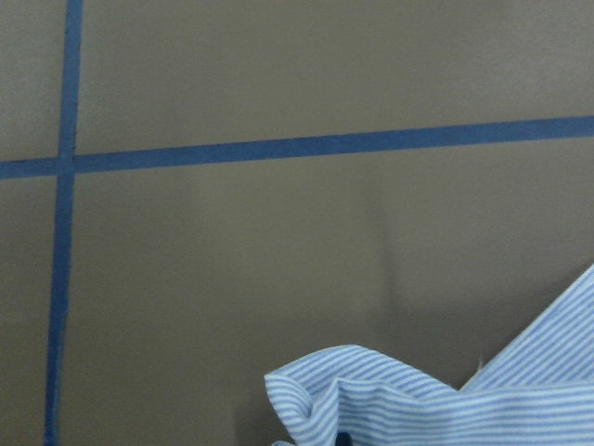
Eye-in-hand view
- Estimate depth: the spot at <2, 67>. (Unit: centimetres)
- 25cm
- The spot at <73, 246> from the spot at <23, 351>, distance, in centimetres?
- 6cm
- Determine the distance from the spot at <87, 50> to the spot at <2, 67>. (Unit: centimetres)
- 5cm
